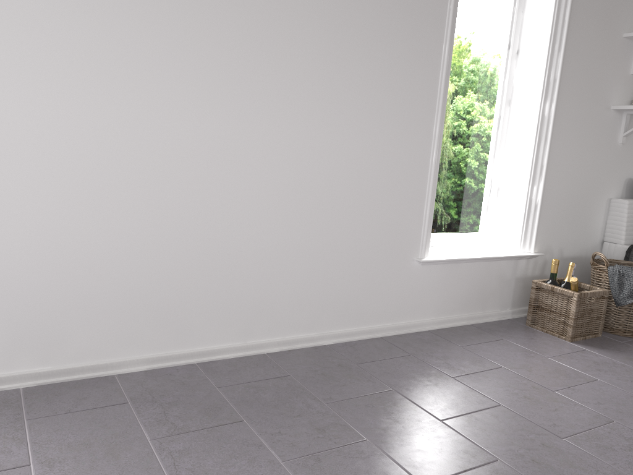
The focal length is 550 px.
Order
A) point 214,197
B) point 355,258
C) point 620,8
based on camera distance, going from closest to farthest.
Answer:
1. point 214,197
2. point 355,258
3. point 620,8

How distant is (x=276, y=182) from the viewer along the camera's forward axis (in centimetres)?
222

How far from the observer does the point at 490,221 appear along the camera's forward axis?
3.25 meters

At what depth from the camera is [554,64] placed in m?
2.95

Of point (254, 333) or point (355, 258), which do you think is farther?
point (355, 258)

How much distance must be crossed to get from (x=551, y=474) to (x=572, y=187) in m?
2.07

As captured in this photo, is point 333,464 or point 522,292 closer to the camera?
point 333,464

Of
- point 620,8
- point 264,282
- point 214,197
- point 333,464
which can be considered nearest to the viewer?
point 333,464

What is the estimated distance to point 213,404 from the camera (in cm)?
184

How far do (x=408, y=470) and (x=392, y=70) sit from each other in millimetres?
1635

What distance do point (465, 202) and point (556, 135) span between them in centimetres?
61

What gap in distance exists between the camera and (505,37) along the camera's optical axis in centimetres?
308

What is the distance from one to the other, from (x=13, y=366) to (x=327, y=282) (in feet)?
4.08

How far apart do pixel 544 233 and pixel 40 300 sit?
2.61 m

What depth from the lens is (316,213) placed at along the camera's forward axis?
7.68ft

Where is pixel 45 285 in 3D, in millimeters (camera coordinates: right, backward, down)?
(-911, -1843, 161)

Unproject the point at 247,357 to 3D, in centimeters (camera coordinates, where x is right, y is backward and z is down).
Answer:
(-28, -226, 49)

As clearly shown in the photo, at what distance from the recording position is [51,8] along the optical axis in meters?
1.70

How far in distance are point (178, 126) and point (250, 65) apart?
0.36 meters

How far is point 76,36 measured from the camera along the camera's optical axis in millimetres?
1753

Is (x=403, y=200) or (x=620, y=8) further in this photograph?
(x=620, y=8)

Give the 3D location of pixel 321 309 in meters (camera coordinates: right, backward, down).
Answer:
(0.02, -2.45, 0.32)

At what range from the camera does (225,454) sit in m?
1.56
